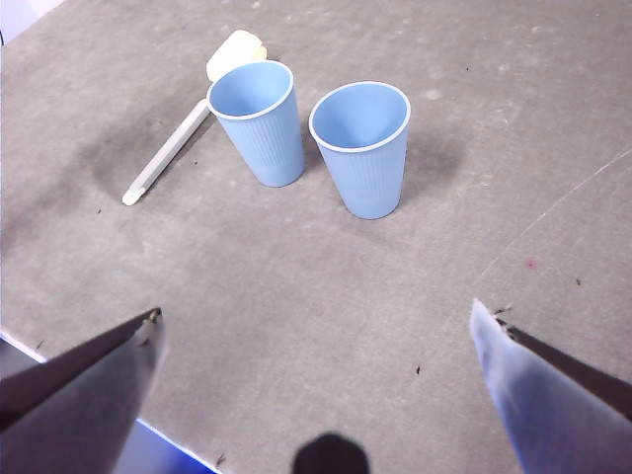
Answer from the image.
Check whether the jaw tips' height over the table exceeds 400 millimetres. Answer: no
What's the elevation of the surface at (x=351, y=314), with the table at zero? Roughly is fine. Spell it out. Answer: zero millimetres
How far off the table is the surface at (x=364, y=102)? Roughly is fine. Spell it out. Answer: eighty-nine millimetres
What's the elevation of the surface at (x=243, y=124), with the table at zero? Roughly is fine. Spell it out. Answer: ninety-eight millimetres
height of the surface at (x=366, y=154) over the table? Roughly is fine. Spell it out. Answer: ninety-nine millimetres
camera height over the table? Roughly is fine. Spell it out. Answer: three hundred fifty millimetres
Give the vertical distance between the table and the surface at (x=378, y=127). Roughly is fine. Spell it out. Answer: sixty-six millimetres
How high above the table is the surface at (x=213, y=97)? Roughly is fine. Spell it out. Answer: one hundred four millimetres
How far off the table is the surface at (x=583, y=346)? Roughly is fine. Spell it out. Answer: zero millimetres
